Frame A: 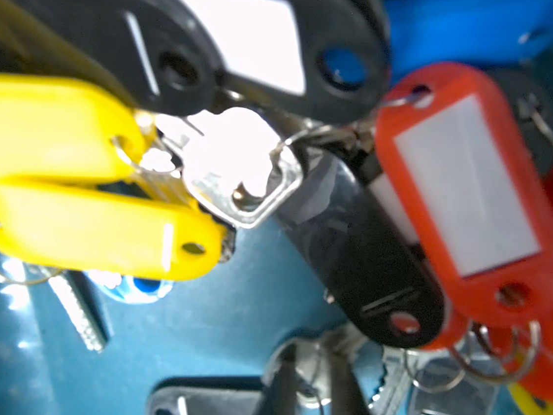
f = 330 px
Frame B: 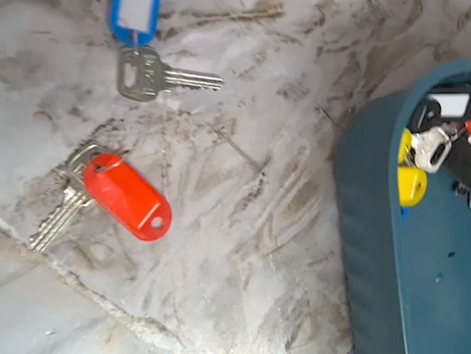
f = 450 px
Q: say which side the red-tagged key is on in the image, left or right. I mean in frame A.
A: right
